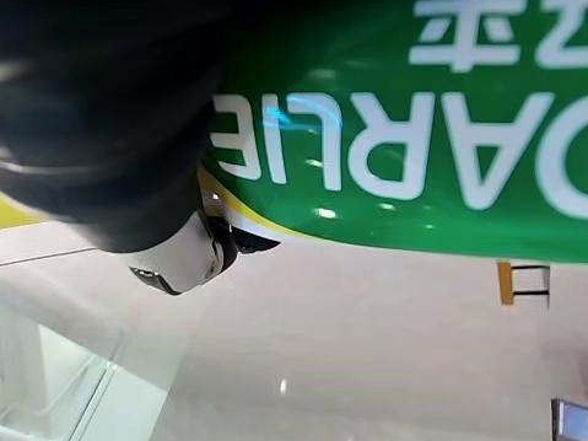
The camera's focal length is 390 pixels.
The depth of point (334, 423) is 1.233 m.
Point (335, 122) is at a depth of 0.090 m.
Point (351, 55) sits 0.085 m from the camera.
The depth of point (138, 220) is 0.081 m.
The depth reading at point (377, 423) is 1.191 m.
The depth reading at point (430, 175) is 0.084 m.
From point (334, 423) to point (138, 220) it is 1.333 m.
